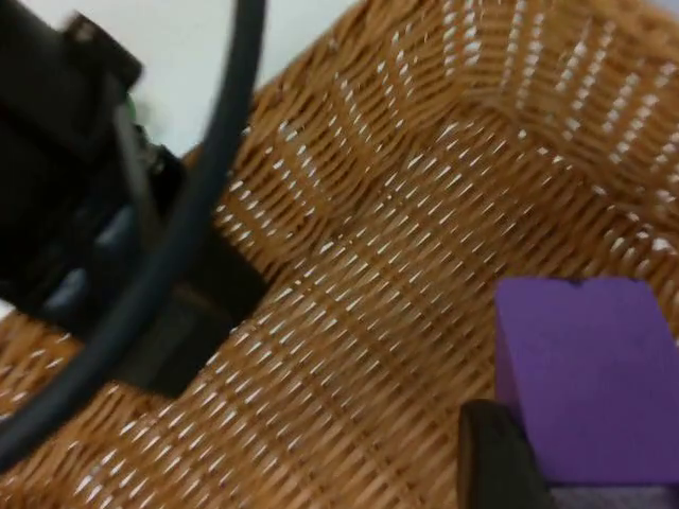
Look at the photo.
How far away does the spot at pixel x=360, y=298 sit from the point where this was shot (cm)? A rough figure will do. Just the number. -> 24
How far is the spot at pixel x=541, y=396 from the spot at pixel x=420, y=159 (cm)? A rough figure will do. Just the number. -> 16
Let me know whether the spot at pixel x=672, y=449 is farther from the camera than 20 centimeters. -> Nope.
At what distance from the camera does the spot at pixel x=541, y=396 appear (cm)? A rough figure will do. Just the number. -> 11
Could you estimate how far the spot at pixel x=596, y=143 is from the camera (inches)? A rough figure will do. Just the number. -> 9
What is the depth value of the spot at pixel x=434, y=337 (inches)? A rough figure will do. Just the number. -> 9
